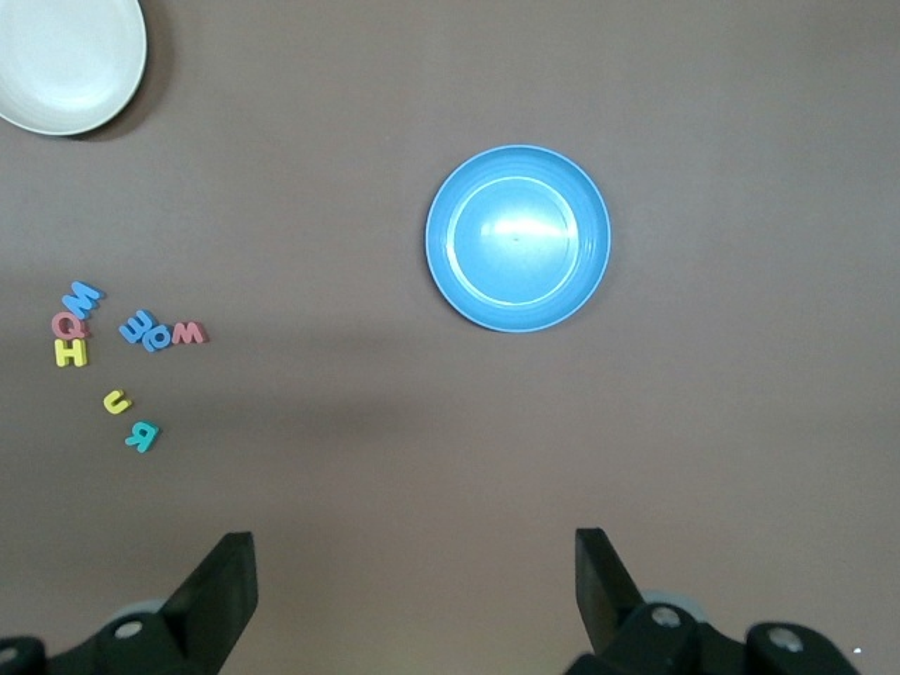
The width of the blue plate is 19.5 cm.
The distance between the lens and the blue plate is 59.6 cm.
